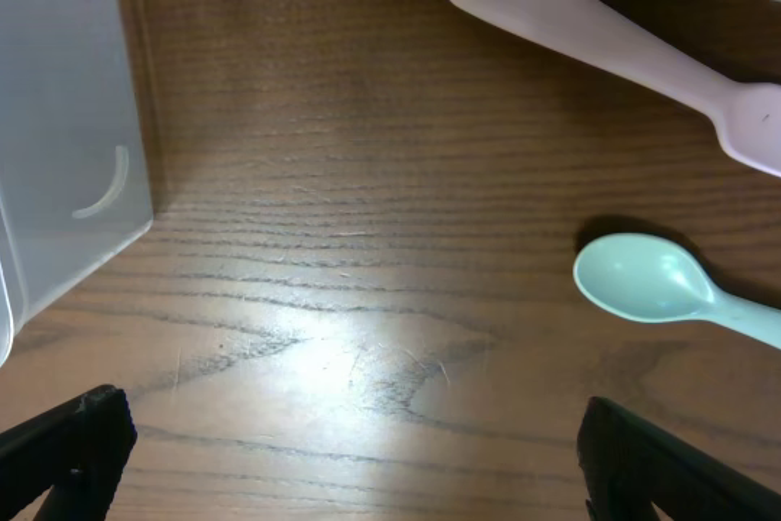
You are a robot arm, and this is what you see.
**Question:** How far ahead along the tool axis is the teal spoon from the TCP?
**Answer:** 87 mm

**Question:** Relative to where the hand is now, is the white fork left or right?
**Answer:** Right

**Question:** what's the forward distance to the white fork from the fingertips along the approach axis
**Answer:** 91 mm

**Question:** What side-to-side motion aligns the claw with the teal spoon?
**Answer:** Right: 110 mm

